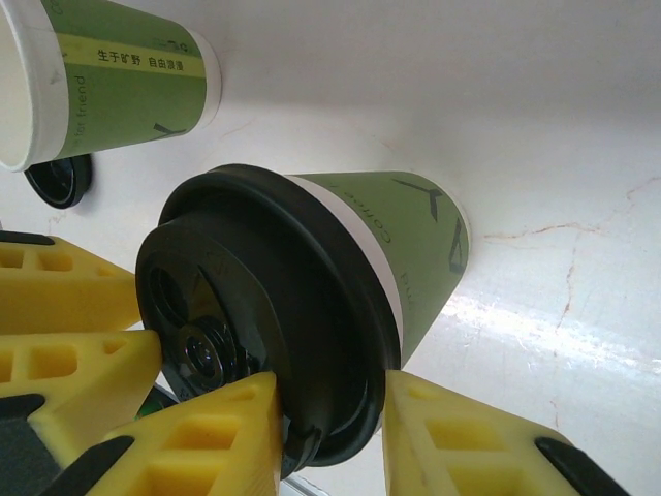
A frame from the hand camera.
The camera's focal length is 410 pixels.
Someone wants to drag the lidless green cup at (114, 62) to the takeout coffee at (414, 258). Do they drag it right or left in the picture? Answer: Right.
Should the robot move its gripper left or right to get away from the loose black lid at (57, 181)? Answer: Right.
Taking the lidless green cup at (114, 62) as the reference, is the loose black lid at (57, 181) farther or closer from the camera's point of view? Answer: Farther.
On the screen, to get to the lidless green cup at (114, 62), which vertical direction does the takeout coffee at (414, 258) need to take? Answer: Up.
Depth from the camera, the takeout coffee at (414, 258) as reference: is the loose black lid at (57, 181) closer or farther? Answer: Farther.
